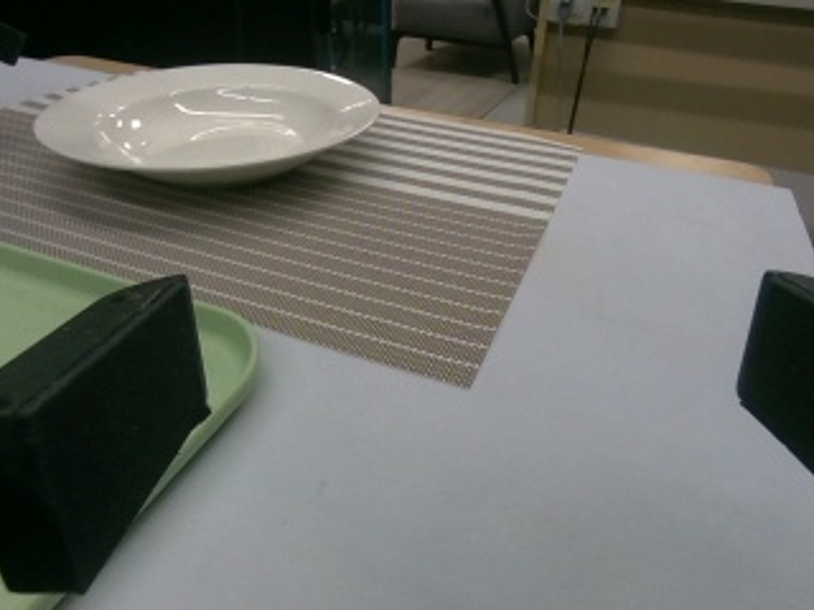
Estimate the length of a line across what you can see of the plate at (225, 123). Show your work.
Physical span ≈ 20.0 cm
Edges: (36, 124), (372, 124)
Span in the image = 372 - 36 = 336 px
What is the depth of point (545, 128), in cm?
156.0
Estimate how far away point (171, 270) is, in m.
0.271
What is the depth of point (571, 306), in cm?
26.2
